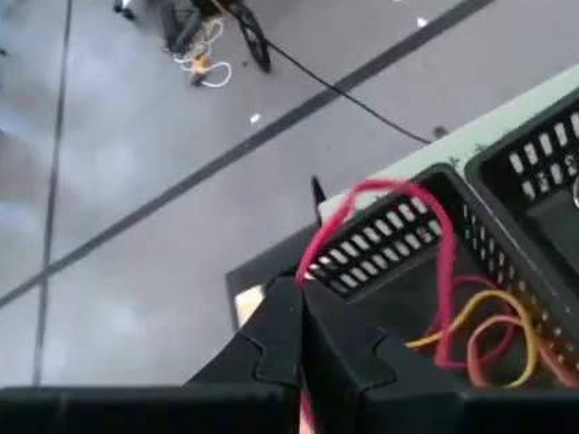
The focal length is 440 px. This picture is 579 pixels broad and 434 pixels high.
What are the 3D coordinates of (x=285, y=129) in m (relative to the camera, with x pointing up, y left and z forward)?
(0.341, 0.019, 1.742)

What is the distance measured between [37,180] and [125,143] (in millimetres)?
889

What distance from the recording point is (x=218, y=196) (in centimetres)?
181.4

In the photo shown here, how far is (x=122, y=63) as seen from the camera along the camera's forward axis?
270.1cm

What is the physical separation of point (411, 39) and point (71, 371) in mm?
1953

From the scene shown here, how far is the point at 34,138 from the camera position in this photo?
3.056 metres

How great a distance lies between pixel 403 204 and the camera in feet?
0.727

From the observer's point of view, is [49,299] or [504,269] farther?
[49,299]

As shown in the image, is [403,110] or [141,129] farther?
[141,129]

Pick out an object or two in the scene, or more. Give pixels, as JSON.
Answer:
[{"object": "red rubber band", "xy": [445, 269]}]

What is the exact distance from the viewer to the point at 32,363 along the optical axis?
2.095 metres

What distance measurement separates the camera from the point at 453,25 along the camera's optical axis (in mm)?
1515

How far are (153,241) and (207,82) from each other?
81.1cm

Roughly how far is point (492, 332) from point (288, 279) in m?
0.158

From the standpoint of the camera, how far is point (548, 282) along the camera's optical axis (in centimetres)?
17.2

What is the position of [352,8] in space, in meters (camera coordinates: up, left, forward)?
(0.830, -0.248, 1.797)

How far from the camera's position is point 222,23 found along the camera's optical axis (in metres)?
2.232

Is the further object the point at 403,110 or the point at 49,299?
the point at 49,299
